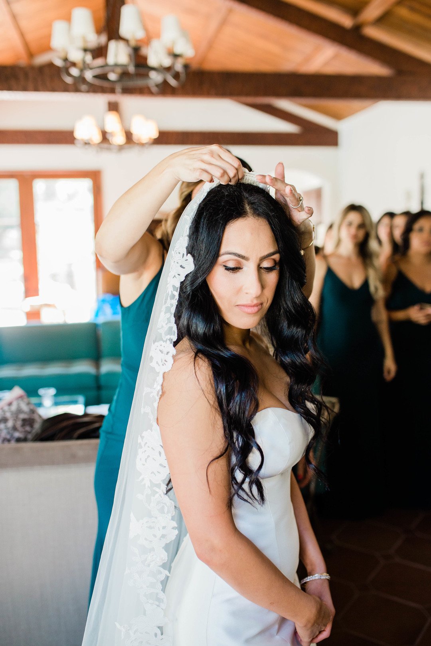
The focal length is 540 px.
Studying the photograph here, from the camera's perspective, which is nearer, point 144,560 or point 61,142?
point 144,560

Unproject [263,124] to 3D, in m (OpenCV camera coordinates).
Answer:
(0.83, -3.41, 9.24)

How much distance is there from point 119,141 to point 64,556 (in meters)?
4.83

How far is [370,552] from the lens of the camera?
9.22ft

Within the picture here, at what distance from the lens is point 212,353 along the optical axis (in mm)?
1063

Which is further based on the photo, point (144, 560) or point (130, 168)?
point (130, 168)

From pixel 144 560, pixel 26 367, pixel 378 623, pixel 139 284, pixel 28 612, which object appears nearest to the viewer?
pixel 144 560

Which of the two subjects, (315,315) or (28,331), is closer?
(315,315)

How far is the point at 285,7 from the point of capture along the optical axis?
5.44 meters

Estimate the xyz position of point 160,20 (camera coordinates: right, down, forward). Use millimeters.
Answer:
(-786, -4305, 7648)

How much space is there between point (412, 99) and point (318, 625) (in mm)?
5784

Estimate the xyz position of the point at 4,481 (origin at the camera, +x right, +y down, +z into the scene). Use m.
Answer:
(-0.72, 0.55, 1.85)

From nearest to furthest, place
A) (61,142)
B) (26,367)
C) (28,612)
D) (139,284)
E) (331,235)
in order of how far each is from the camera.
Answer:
(139,284) → (28,612) → (331,235) → (26,367) → (61,142)

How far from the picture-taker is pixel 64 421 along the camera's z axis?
210 cm

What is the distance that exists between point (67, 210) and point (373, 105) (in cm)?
512

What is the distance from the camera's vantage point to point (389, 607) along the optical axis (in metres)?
2.37

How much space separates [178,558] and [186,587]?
0.08m

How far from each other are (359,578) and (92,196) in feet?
25.7

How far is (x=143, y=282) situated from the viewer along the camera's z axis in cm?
148

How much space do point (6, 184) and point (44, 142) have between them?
947mm

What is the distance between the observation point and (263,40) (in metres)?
6.77

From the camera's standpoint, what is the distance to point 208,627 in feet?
3.62

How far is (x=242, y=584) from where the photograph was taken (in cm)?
103
